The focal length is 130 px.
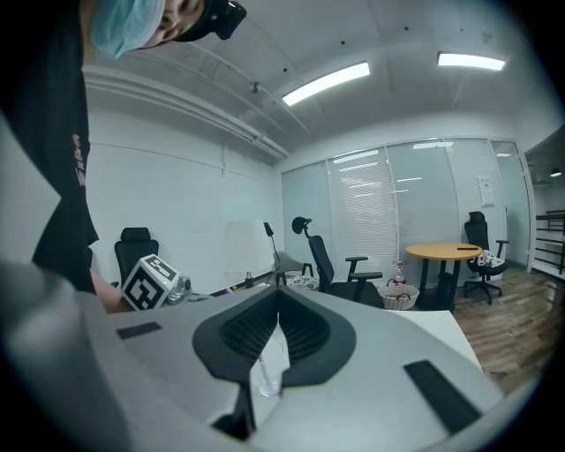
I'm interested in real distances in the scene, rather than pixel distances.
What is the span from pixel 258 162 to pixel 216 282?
2.537m

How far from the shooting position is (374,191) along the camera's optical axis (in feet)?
6.232

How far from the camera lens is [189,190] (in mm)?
1696

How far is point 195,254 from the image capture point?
1.714 metres

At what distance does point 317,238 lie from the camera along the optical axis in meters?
1.311

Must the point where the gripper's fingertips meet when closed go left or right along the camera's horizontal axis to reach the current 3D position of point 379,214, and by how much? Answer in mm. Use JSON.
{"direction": "right", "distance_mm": 1556}

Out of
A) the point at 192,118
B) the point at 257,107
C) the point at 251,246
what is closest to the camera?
the point at 251,246

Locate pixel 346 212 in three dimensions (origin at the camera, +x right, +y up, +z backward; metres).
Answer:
(1.112, 0.203, -2.193)

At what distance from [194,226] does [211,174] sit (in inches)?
35.13

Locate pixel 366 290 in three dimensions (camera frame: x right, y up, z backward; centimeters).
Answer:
(80.6, -63.5, -108.0)

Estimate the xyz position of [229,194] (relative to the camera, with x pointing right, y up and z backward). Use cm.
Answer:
(-92.9, 51.6, -222.6)

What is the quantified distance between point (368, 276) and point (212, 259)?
2.035 metres

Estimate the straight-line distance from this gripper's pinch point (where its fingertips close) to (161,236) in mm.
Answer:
2016

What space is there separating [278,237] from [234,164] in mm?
1802

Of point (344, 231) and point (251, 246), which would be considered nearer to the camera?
point (251, 246)

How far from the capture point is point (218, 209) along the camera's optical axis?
2.050 m

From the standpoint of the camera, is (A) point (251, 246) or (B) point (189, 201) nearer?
(A) point (251, 246)

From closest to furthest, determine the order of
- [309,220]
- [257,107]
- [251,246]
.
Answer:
[251,246]
[309,220]
[257,107]

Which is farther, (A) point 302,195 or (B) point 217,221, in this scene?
(A) point 302,195

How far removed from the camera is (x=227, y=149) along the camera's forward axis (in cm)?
221.3

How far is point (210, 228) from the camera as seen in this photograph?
1.925m

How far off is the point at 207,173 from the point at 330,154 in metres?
2.251

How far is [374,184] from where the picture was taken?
189.6 centimetres

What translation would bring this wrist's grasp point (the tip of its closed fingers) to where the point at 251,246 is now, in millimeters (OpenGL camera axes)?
(-100, -24, -332)

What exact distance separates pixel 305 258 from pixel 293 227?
164.4 centimetres

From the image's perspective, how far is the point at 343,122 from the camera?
2117mm

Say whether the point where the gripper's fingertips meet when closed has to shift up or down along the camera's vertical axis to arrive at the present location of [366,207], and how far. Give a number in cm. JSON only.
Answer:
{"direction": "up", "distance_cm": 31.9}
